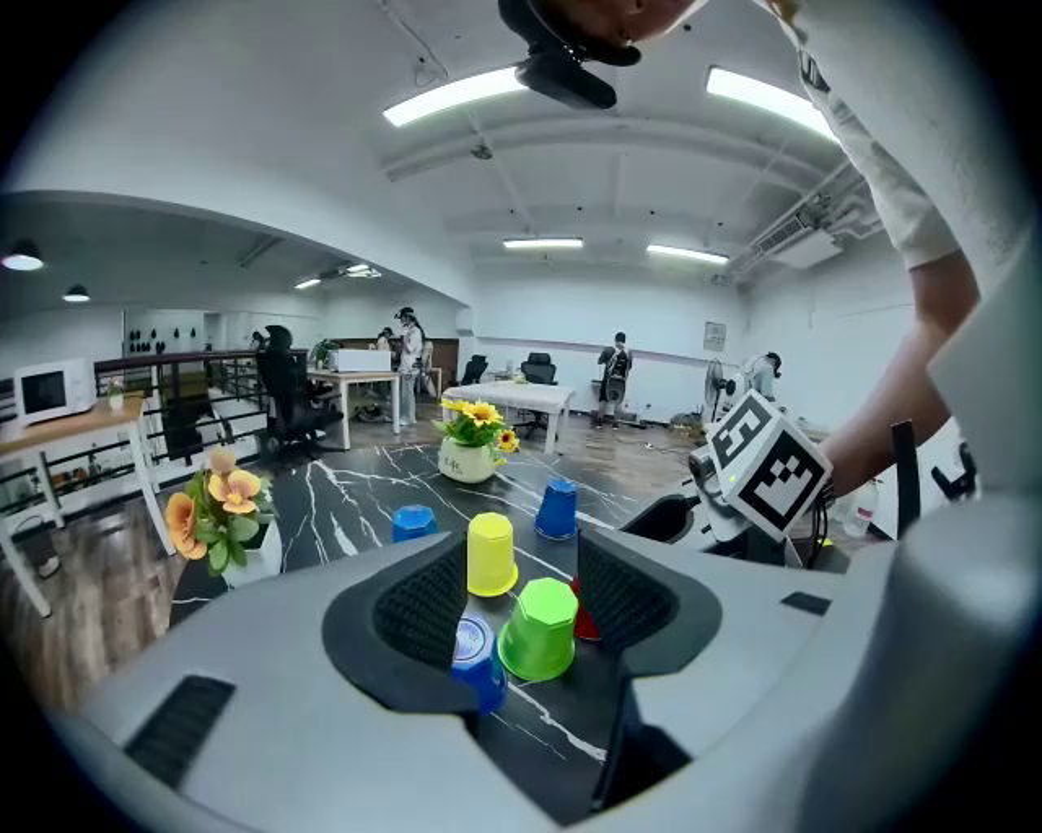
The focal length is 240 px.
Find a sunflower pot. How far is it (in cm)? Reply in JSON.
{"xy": [468, 464], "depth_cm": 49.7}
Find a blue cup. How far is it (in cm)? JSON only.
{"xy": [556, 521], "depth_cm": 36.2}
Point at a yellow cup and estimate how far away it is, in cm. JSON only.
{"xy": [490, 536], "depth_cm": 24.7}
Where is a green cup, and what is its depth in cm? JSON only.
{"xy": [547, 632], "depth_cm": 15.3}
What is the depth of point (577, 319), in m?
4.62
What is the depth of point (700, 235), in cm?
295.8
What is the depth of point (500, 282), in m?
4.86
